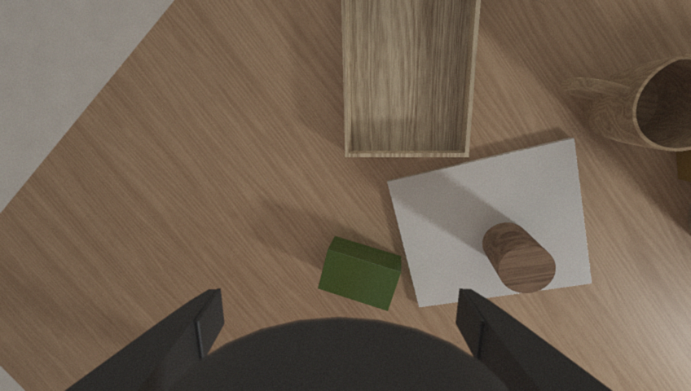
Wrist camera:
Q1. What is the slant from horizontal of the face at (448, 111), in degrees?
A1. 0

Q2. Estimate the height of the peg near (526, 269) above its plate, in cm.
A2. 6.4

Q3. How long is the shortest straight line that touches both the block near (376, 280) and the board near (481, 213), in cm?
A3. 0.6

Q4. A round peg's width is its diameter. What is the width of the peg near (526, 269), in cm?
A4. 5.1

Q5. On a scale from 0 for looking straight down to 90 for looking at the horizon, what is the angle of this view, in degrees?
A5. 18

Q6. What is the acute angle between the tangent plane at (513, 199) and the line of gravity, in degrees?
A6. 90

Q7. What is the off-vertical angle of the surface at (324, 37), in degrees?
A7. 90

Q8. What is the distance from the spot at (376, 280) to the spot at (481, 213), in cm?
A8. 14.3

